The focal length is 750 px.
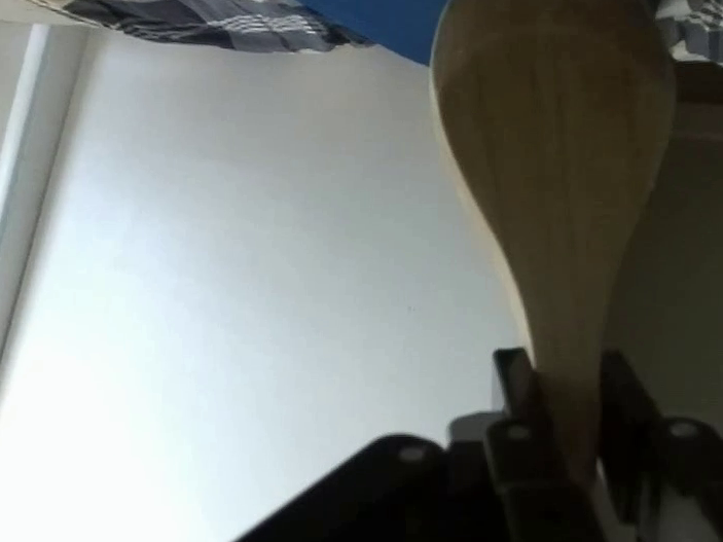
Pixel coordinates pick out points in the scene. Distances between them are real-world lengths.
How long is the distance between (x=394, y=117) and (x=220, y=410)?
20.30 inches

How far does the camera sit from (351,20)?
2.855 ft

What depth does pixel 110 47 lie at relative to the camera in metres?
1.310

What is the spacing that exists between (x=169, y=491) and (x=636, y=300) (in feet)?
3.731

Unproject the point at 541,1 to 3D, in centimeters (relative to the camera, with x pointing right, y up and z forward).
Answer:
(3.8, 5.6, 15.7)

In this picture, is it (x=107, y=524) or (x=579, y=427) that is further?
(x=107, y=524)

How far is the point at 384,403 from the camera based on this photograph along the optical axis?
1083mm

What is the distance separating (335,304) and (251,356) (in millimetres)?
156

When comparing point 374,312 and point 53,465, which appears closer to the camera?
point 374,312

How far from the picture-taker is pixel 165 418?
3.942 feet

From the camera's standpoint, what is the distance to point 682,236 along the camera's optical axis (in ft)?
5.655

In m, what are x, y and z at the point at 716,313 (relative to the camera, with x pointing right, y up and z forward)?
(0.815, -0.097, 1.670)

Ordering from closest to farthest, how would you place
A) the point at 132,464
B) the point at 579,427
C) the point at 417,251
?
the point at 579,427 < the point at 417,251 < the point at 132,464

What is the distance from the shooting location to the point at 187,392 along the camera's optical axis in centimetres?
119.3

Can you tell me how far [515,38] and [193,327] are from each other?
109.2 cm

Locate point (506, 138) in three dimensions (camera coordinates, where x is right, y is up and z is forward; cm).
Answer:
(3.0, 2.8, 15.7)

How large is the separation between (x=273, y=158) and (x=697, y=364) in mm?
1101

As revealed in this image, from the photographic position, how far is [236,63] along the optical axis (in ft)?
4.007

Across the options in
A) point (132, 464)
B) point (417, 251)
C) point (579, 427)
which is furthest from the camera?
point (132, 464)

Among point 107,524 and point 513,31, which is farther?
point 107,524

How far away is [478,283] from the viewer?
1.057 meters

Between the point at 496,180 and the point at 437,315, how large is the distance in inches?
36.29

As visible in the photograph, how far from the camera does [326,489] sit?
0.111 meters
